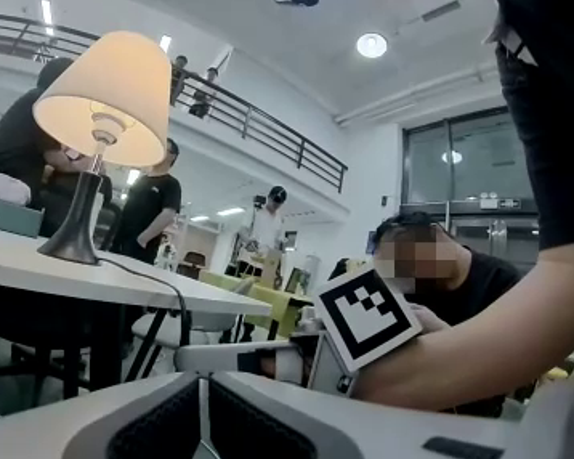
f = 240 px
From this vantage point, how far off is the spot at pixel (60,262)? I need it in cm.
It's about 19.7 cm away.
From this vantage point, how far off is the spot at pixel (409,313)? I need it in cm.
It's about 17.3 cm away.
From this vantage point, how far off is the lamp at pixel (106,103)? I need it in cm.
It's about 21.5 cm away.
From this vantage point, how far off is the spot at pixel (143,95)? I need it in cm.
It's about 26.4 cm away.
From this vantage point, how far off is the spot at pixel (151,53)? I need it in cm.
It's about 28.8 cm away.
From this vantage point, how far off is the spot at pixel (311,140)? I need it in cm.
It's about 497.9 cm away.
